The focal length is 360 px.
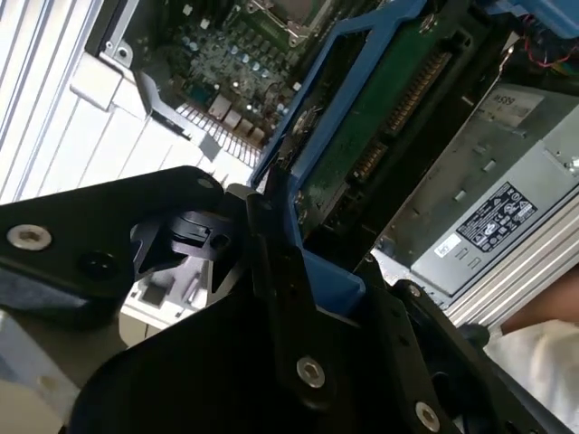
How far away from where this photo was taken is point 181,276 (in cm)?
55.2

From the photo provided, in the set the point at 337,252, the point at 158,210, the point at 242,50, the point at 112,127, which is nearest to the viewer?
the point at 158,210

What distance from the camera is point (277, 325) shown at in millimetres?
72

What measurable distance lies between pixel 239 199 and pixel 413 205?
337mm

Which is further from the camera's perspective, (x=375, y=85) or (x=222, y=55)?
(x=222, y=55)

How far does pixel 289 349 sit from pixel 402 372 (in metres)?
0.027

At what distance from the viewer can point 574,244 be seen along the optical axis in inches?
23.23

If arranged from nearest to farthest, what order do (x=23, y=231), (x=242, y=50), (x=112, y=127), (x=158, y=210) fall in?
1. (x=23, y=231)
2. (x=158, y=210)
3. (x=242, y=50)
4. (x=112, y=127)

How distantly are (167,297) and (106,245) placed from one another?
52.6 cm

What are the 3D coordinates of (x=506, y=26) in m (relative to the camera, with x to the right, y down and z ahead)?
(0.062, -0.053, 0.100)

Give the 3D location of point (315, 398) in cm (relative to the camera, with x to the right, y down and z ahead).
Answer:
(0.5, 3.2, 6.2)

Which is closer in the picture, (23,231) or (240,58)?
(23,231)

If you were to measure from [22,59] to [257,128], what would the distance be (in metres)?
0.287

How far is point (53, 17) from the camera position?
399 millimetres

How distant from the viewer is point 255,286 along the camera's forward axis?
86mm

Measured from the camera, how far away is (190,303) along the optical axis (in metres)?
0.571

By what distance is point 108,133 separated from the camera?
0.458 meters

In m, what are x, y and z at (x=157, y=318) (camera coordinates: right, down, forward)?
(-0.218, 0.173, 0.597)

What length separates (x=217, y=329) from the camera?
0.076m

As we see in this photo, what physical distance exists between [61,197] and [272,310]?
53mm

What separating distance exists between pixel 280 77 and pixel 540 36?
0.270 metres

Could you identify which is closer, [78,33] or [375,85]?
[375,85]

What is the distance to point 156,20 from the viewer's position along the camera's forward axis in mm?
354
